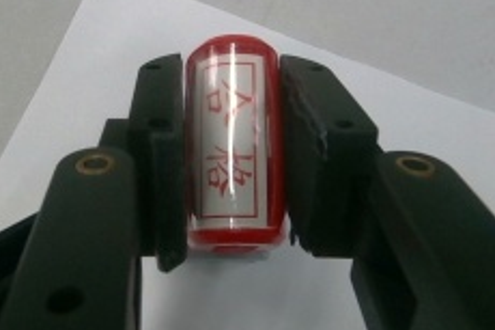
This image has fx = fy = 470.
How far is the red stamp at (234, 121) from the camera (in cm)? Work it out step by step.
Actual span ≈ 4.8 cm
Edges: (234, 35), (234, 251)
Span in pixels = 251 − 35 = 216 px
Depth = focal length × actual span / span in pixels = 470 × 4.8 / 216 = 10.4 cm
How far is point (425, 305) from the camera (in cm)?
6.1
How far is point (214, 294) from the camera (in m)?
0.130
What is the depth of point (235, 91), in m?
0.103
